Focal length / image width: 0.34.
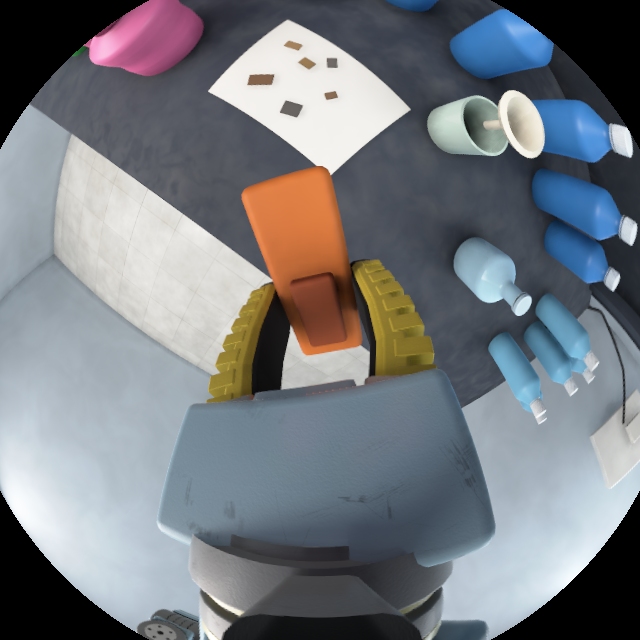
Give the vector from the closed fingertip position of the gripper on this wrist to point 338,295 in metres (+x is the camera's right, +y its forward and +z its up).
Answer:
(0.011, -0.014, -0.003)

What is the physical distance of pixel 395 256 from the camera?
0.285 metres

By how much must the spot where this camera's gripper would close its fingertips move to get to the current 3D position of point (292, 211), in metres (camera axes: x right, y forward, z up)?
(-0.012, -0.045, 0.035)

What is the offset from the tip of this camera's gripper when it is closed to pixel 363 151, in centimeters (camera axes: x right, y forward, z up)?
(5.1, 5.9, 17.9)

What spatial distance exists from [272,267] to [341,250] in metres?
0.038

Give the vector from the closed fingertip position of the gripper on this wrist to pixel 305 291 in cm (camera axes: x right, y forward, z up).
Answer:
(-0.7, -2.3, -0.2)

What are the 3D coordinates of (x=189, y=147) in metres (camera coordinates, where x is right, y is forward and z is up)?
(-0.164, 0.179, 0.217)

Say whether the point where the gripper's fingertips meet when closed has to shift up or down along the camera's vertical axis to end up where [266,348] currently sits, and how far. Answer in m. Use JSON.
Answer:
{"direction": "down", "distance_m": 0.030}

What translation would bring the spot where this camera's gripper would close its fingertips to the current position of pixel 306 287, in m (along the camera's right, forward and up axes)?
(-0.006, -0.025, 0.000)

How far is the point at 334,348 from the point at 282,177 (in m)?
0.113

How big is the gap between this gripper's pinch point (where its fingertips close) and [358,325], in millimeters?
33

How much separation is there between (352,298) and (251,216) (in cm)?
7.3

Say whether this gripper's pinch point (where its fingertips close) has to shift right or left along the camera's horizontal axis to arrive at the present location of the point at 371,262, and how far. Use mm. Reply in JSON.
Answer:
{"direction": "right", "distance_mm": 31}

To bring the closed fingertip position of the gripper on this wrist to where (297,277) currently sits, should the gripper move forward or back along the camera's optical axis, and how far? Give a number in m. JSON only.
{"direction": "back", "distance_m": 0.022}

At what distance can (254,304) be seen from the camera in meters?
0.119

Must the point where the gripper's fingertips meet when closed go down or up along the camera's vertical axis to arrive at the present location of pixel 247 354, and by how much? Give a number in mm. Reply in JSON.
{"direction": "down", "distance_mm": 31}

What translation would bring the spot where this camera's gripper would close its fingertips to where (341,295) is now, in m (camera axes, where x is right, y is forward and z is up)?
(0.013, -0.014, -0.003)

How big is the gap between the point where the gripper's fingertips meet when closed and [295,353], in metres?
1.474

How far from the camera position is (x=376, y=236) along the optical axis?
26.8cm

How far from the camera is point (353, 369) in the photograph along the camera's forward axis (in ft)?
5.596
